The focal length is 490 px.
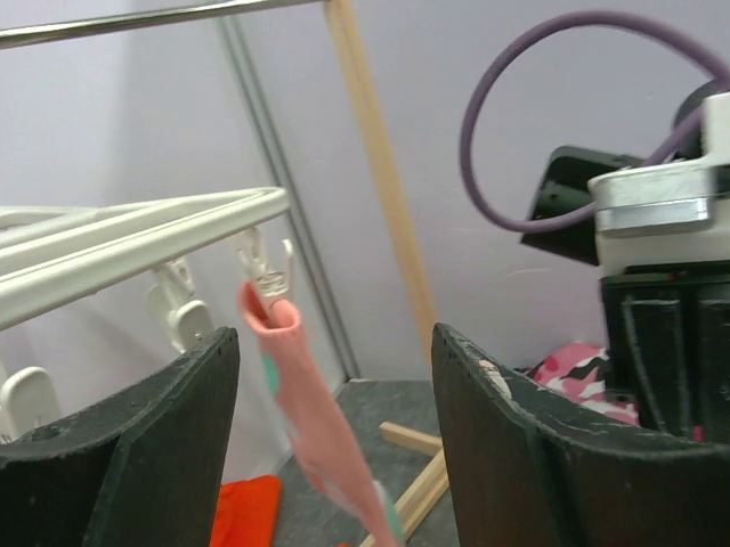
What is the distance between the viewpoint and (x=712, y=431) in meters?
0.228

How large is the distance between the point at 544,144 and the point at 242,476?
24.27 inches

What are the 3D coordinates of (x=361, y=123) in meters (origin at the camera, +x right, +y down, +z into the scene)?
(-0.005, -0.149, 0.490)

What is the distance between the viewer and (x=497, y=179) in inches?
27.11

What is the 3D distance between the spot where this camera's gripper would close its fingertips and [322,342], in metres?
0.755

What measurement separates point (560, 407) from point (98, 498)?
73 mm

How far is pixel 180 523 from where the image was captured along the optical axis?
90mm

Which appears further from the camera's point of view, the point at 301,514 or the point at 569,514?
the point at 301,514

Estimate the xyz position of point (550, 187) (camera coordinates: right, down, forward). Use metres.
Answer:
(0.118, -0.055, 0.320)

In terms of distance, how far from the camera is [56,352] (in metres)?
0.502

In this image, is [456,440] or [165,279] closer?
[456,440]

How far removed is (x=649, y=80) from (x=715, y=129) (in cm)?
44.8

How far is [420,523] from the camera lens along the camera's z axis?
0.563 meters

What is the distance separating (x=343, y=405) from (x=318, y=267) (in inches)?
9.52

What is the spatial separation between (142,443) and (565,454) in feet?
0.197

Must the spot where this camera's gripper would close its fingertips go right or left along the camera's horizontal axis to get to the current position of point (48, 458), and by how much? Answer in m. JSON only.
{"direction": "left", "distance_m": 0.026}

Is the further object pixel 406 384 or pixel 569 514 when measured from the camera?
pixel 406 384

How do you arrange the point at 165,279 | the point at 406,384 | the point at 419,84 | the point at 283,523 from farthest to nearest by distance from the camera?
the point at 406,384 → the point at 419,84 → the point at 283,523 → the point at 165,279

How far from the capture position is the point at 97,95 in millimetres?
570

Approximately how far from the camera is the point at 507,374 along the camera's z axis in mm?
104

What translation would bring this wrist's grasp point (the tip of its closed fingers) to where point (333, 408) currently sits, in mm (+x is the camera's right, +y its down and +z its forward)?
(-8, 53, 113)

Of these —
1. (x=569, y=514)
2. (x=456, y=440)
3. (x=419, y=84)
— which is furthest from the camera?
(x=419, y=84)

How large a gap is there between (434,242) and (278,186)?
0.274m

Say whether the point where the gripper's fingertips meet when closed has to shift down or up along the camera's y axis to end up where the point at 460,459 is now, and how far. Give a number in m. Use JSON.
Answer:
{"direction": "down", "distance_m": 0.023}

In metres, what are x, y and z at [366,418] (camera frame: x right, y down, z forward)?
(0.002, 0.230, 0.781)

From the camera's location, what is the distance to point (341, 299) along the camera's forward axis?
0.889 metres

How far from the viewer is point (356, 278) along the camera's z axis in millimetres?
857
